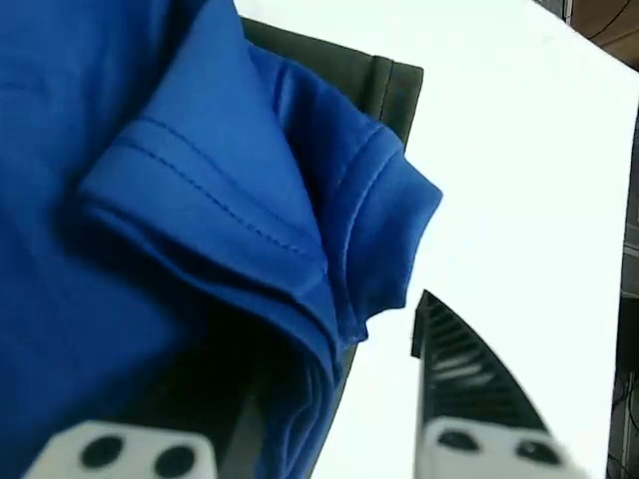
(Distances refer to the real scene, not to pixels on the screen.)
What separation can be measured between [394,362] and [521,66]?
0.208m

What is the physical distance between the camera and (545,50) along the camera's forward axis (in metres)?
0.307

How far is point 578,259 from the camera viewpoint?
312 mm

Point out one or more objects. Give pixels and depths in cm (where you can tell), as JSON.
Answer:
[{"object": "blue shirt", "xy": [201, 150]}, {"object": "dark shirt", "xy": [339, 65], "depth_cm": 15.6}]

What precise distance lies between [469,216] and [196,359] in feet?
0.685

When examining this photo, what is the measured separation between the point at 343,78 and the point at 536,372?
232mm

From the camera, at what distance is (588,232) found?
0.318 meters

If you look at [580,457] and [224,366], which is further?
[580,457]

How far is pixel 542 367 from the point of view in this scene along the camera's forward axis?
0.956ft

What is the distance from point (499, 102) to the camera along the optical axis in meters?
0.285

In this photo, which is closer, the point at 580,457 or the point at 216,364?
the point at 216,364

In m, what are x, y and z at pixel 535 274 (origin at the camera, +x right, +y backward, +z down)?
(0.133, -0.292, 0.023)

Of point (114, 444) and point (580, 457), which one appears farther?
point (580, 457)

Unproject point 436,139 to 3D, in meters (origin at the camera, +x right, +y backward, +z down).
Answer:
(0.062, -0.261, -0.058)

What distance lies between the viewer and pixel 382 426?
0.235 m

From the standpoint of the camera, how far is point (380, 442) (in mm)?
234

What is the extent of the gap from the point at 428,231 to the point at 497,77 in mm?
114

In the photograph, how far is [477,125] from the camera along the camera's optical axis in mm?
276
